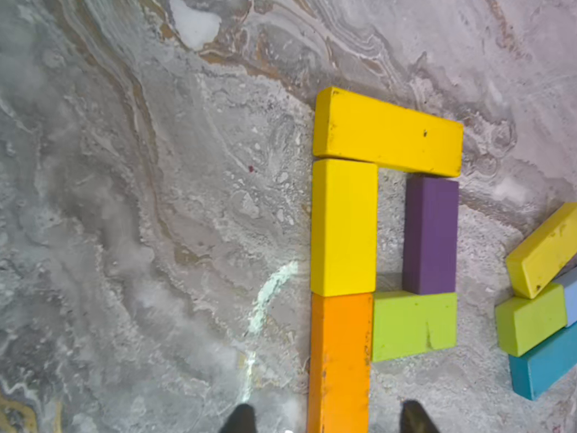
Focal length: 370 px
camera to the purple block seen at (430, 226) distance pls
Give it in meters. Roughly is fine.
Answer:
0.16 m
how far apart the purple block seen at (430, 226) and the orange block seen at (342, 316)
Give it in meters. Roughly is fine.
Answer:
0.05 m
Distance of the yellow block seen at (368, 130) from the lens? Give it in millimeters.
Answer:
141 mm
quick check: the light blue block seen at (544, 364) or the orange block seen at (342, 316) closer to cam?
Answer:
the orange block
